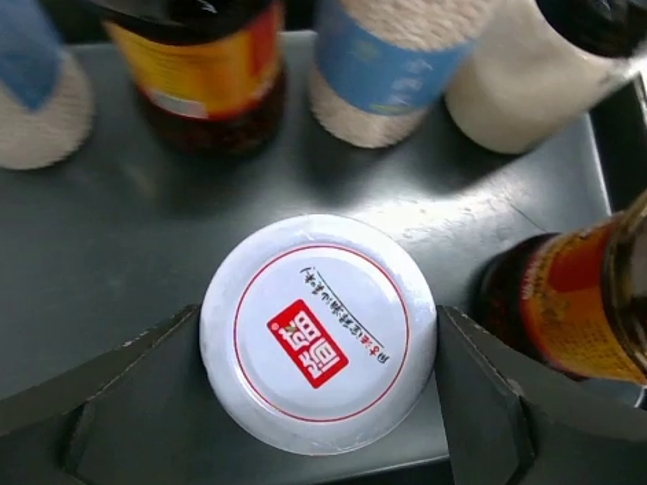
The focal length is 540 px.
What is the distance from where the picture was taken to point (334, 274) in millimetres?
133

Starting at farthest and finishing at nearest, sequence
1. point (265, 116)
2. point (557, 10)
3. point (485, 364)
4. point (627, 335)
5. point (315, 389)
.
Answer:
point (265, 116) → point (557, 10) → point (627, 335) → point (315, 389) → point (485, 364)

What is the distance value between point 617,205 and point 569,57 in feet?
0.363

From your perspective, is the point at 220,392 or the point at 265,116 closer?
the point at 220,392

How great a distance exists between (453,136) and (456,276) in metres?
0.070

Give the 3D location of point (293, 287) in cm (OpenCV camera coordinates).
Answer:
(-0.7, 1.1, 13.2)

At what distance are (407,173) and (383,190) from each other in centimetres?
1.4

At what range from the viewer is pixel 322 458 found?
0.229 metres

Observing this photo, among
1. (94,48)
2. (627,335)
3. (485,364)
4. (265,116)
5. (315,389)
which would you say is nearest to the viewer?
(485,364)

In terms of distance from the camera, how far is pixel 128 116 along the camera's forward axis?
24.9 cm

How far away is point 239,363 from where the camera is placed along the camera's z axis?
126 millimetres

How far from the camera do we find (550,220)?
10.27 inches

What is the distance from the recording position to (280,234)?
136mm

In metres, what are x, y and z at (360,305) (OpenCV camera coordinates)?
(0.009, 0.016, 0.131)

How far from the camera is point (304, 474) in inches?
8.92

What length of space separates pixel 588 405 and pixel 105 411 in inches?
2.90

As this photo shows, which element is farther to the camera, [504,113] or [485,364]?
[504,113]

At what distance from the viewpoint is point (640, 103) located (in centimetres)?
25.1

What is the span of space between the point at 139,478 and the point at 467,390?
0.213ft

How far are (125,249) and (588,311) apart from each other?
18.6 cm

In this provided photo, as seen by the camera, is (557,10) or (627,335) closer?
(627,335)

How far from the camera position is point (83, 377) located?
9.4 centimetres

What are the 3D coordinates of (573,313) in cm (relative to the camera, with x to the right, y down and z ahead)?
(8.2, 2.3, 17.1)
